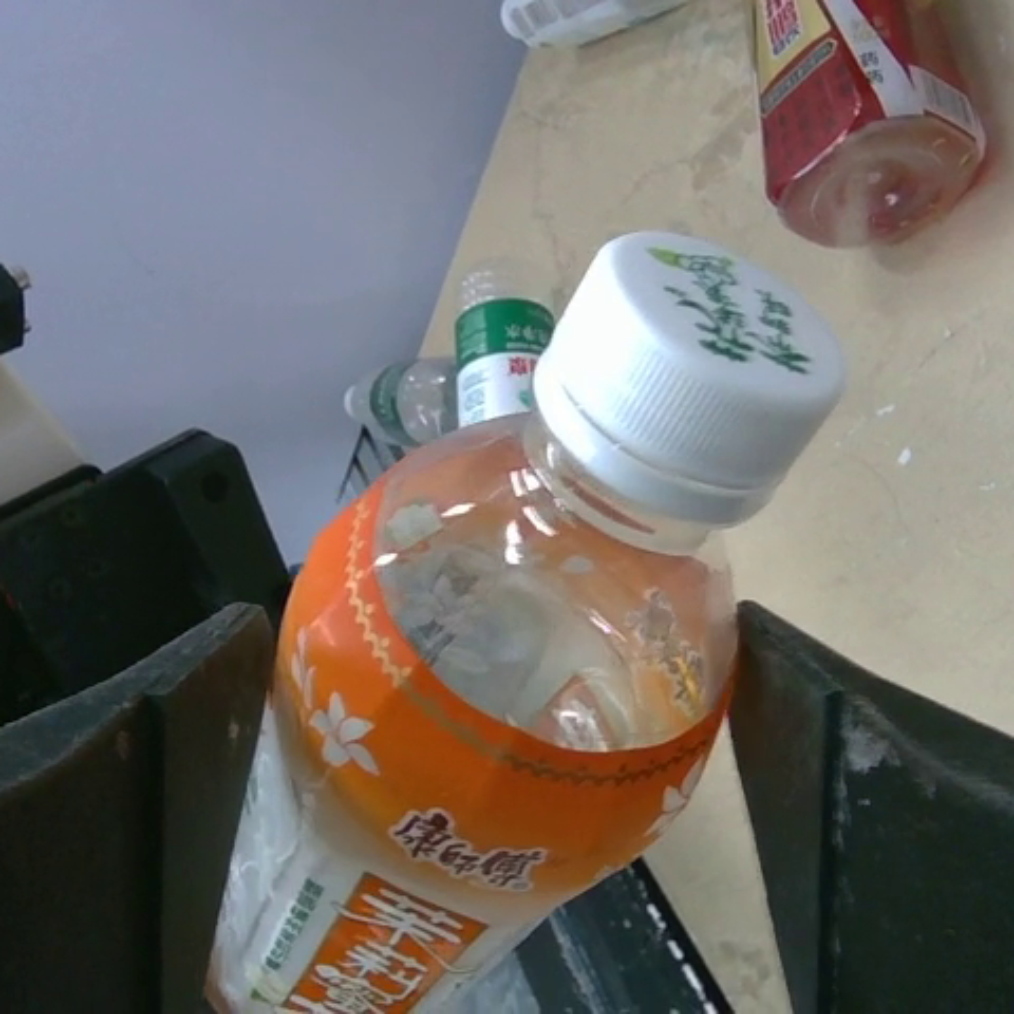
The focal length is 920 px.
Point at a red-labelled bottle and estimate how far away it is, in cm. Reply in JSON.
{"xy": [869, 108], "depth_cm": 30.7}
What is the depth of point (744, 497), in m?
0.102
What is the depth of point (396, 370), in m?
0.662
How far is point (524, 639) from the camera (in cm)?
10.6
